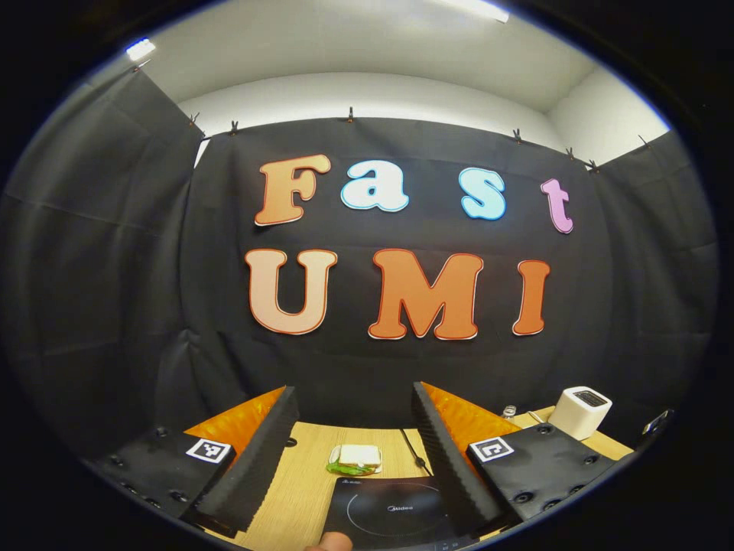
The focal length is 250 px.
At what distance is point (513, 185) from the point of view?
79.3cm

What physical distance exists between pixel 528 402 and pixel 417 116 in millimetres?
1579

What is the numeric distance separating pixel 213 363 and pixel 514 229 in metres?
1.218

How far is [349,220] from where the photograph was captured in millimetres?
779

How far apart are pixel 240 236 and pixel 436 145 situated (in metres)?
0.858

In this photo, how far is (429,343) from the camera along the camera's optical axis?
72.5 cm

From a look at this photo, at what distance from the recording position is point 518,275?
750 millimetres

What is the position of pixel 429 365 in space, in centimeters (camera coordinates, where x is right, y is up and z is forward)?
(20.4, -32.5, 71.8)

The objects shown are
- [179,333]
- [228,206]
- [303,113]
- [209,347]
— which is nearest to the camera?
[179,333]

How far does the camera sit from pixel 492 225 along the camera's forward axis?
77.3 cm

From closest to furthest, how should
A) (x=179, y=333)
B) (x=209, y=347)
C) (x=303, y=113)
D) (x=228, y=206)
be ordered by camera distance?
(x=179, y=333) < (x=209, y=347) < (x=228, y=206) < (x=303, y=113)

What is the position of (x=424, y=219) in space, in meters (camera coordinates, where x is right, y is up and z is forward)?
(0.194, 0.212, 0.778)

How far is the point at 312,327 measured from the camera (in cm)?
73.5

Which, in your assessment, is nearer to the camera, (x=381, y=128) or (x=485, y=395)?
(x=485, y=395)

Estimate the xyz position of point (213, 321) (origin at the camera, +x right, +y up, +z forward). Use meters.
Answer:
(-0.541, -0.184, 0.730)

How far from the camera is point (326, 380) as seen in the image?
2.342ft

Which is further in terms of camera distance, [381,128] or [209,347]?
[381,128]

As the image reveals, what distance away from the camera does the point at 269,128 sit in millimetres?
851

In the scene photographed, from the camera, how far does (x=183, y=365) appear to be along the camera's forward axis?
59.1 centimetres

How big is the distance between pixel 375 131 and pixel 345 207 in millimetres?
435

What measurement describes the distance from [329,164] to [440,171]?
0.413m

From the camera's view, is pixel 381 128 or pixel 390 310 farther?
pixel 381 128

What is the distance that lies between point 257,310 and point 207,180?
64.8 centimetres
